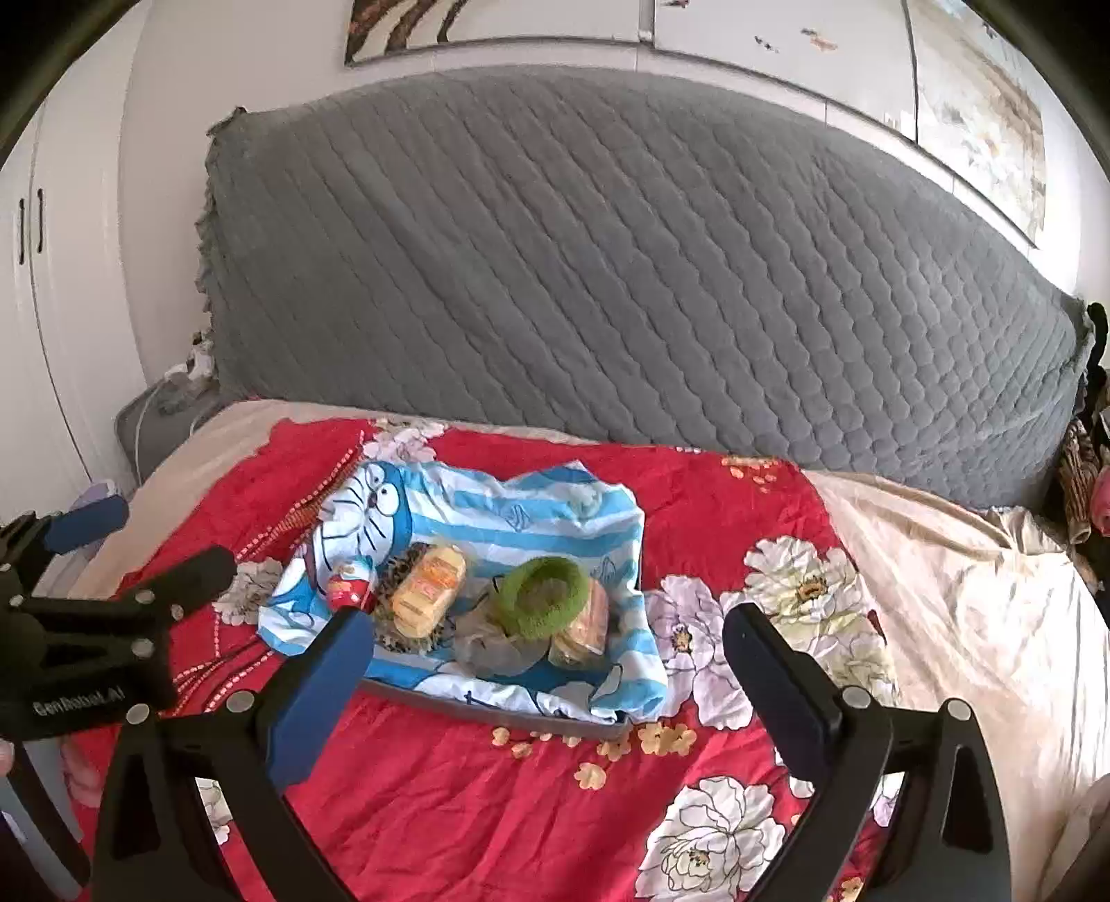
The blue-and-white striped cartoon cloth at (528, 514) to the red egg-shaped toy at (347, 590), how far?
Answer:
Roughly 188 mm.
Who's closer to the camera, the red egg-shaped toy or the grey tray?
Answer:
The grey tray is closer.
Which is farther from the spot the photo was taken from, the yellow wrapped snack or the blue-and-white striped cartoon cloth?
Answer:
The blue-and-white striped cartoon cloth lies farther out.
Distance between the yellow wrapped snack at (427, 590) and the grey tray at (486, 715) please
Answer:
About 108 mm apart.
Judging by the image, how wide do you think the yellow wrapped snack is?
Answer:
I'd say 42 mm.
